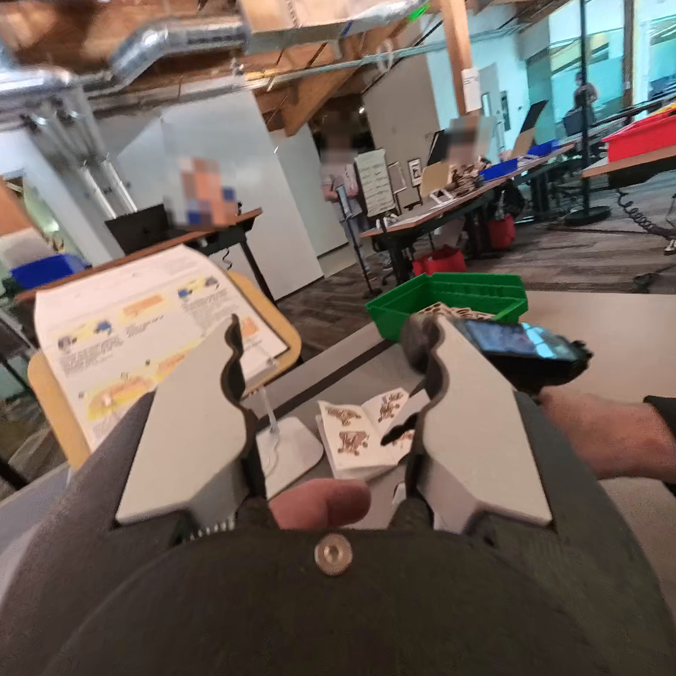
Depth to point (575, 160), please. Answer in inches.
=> The camera is 138.6 in from point (575, 160).
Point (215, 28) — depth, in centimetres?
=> Roughly 267.3 cm from the viewpoint.
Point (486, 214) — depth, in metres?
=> Looks like 3.209 m.
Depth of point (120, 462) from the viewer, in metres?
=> Roughly 0.067 m.
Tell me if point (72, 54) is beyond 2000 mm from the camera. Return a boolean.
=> True
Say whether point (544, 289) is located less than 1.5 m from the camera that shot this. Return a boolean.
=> False
